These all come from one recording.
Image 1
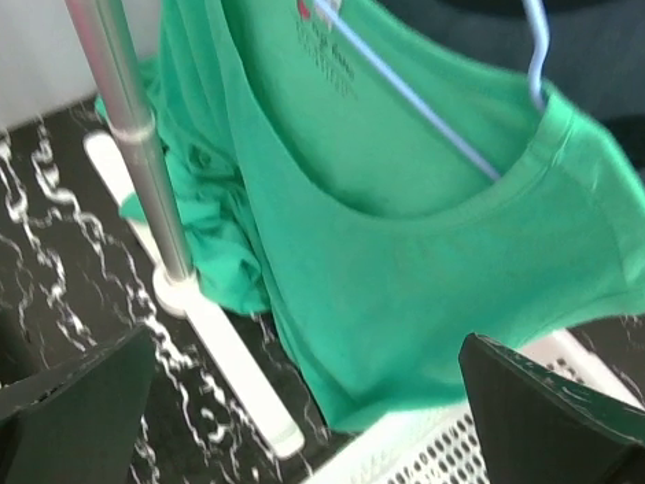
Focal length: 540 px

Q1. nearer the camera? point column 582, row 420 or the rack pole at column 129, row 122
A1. point column 582, row 420

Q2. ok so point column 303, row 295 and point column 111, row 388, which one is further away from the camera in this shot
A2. point column 303, row 295

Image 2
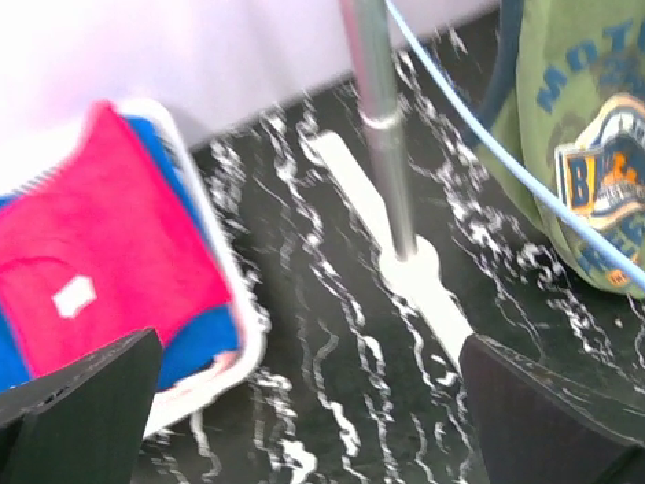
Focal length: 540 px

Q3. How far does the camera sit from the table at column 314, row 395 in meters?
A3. approx. 0.523 meters

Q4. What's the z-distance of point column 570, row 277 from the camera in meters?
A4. approx. 0.515 meters

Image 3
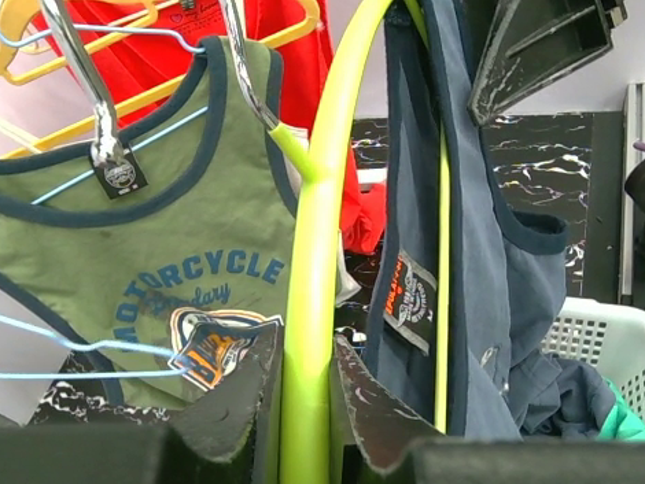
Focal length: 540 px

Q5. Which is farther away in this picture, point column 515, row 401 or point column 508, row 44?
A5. point column 515, row 401

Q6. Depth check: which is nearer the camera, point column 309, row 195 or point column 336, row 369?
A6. point column 336, row 369

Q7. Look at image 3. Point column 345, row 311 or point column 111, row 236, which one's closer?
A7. point column 111, row 236

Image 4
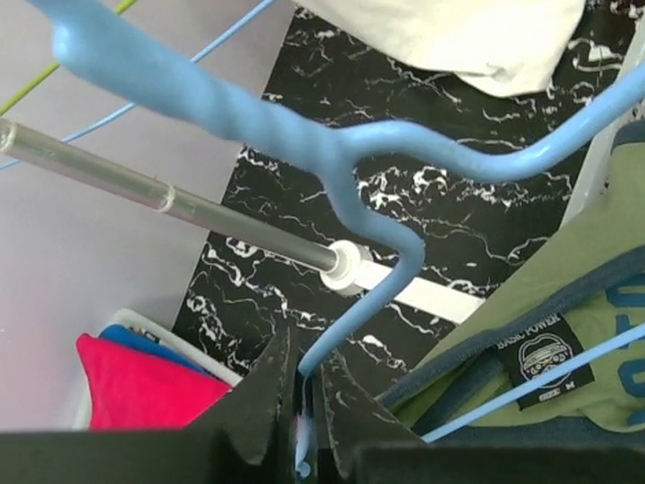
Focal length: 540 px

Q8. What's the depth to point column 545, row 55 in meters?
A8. approx. 0.516 meters

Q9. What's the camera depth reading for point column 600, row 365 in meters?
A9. approx. 0.256 meters

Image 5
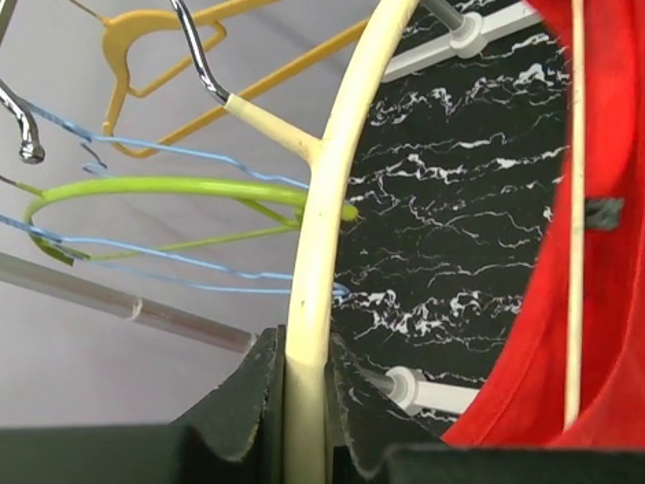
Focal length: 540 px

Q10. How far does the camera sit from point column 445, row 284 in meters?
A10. approx. 0.690 meters

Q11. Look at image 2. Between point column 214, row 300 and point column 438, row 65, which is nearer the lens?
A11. point column 214, row 300

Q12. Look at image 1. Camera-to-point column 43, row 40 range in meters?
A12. approx. 0.518 meters

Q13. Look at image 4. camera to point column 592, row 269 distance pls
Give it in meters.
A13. approx. 0.260 meters

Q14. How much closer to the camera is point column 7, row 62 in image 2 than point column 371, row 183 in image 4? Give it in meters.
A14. 0.114 meters

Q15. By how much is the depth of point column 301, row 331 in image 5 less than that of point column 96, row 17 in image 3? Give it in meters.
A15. 0.471 meters

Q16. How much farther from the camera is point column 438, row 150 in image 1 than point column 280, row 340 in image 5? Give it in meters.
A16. 0.115 meters

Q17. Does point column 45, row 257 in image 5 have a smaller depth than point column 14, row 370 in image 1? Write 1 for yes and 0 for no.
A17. 0

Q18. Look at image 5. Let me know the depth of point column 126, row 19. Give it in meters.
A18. approx. 0.437 meters

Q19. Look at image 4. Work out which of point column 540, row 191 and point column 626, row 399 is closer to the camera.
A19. point column 626, row 399

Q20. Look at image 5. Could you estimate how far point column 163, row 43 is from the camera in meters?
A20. approx. 0.754 meters

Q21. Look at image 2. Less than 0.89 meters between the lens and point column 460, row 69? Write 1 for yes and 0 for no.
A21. 1

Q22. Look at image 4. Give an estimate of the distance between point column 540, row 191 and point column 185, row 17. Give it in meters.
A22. approx. 0.479 meters

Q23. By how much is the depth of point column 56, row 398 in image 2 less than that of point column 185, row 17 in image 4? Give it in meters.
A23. 0.595 meters

